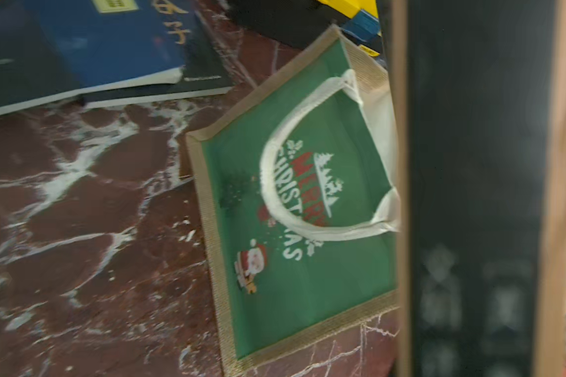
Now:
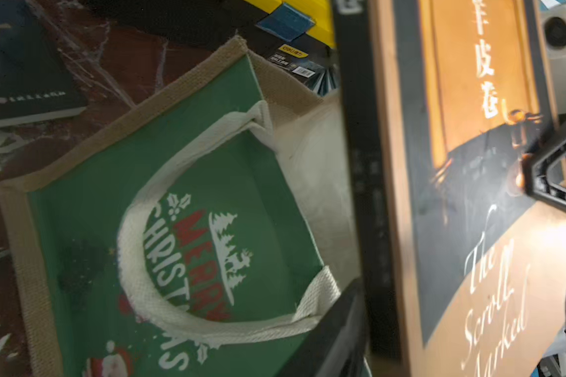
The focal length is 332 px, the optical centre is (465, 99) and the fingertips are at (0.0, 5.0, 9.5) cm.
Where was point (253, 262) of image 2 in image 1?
[343, 187]
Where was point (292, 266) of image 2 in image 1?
[370, 189]
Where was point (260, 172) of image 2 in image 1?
[349, 124]
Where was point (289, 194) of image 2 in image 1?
[369, 137]
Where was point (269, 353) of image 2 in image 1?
[355, 250]
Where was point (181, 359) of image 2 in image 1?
[297, 253]
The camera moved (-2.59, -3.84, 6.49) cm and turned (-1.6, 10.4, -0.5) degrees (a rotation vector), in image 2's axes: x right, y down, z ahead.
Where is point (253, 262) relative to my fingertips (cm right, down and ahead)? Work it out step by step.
Match in image 1: (343, 187)
Lens distortion: small
With the camera's turn undone = (343, 187) rotated by (1.6, -10.4, 0.5) degrees = (269, 183)
Disparity in y = 183 - 262 = -79 px
Pixels from centre = 183 - 99 = 84 px
Depth = (focal length · move down - pixels from centre · move ahead) / disparity = (332 · (-3.84) - 84 · 6.49) / (-79) = (-1274.88 - 545.16) / (-79) = -1820.04 / (-79) = 23.0 cm
Right of the camera ≈ -14.8 cm
Down from the camera ≈ 10.6 cm
From the fingertips = (right, down, depth) - fingertips = (-14.8, 10.6, 23.0) - (0.0, 5.0, 9.5) = (-14.8, 5.6, 13.5) cm
If I closed now, would that point be between the fingertips? no
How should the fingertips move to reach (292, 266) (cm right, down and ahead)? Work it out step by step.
Match in image 1: (370, 189)
Lens distortion: small
With the camera's turn undone = (370, 189) rotated by (1.6, -10.4, 0.5) degrees = (301, 184)
Disparity in y = 184 - 266 = -82 px
Pixels from centre = 184 - 99 = 85 px
Depth = (focal length · move down - pixels from centre · move ahead) / disparity = (332 · (-3.84) - 85 · 6.49) / (-82) = (-1274.88 - 551.65) / (-82) = -1826.53 / (-82) = 22.3 cm
Right of the camera ≈ -11.7 cm
Down from the camera ≈ 10.5 cm
From the fingertips = (right, down, depth) - fingertips = (-11.7, 10.5, 22.3) - (0.0, 5.0, 9.5) = (-11.7, 5.5, 12.8) cm
If I closed now, would that point be between the fingertips? no
